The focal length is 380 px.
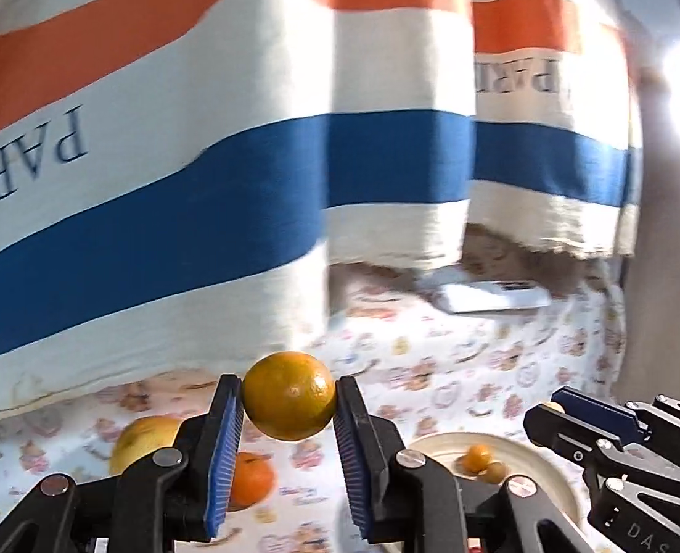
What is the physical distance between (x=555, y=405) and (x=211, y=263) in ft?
0.617

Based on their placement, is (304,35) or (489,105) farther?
(489,105)

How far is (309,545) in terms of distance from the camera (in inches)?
9.44

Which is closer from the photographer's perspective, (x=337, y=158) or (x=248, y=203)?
(x=248, y=203)

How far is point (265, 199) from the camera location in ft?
0.541

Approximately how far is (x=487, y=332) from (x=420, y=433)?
12.7 centimetres

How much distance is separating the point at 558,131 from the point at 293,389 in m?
0.335

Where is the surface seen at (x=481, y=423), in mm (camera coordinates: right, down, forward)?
(172, 169, 402)

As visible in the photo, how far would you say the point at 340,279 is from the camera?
340mm

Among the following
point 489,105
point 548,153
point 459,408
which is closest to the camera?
point 548,153

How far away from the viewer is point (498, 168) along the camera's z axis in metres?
0.362

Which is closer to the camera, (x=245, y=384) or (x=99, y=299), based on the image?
(x=245, y=384)

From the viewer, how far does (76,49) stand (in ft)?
0.520

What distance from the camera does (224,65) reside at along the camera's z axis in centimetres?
15.4

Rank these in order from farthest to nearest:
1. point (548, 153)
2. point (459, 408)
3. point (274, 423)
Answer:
point (459, 408) → point (548, 153) → point (274, 423)

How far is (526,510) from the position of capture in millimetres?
59

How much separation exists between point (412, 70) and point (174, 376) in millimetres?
288

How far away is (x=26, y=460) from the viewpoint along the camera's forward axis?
0.225 metres

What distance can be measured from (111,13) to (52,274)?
0.169 m

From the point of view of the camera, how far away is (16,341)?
0.172 meters

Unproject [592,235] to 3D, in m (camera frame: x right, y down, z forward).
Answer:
(0.260, -0.043, 0.322)

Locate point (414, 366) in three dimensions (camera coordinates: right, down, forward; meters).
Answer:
(0.073, 0.085, 0.352)

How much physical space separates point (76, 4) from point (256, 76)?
151mm
